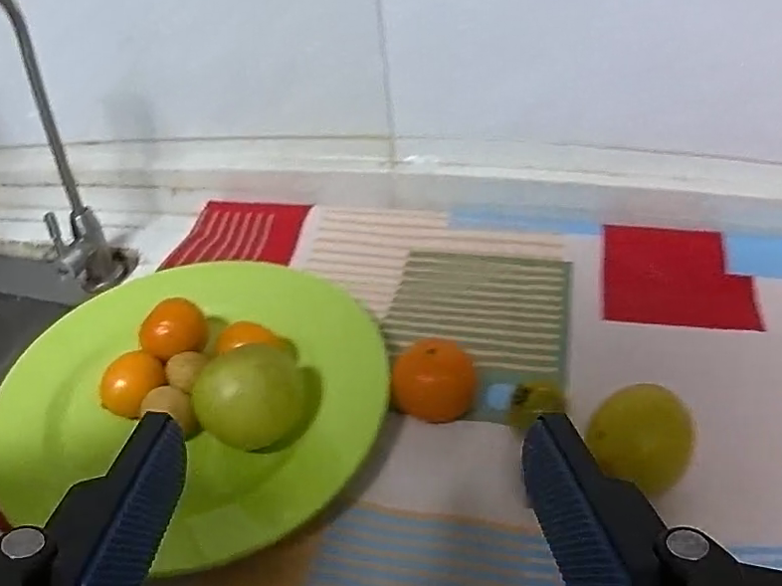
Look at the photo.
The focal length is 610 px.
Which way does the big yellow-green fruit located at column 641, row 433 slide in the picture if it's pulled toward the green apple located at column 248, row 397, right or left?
Left.
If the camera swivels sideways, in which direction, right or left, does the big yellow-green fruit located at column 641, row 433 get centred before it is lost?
Right.
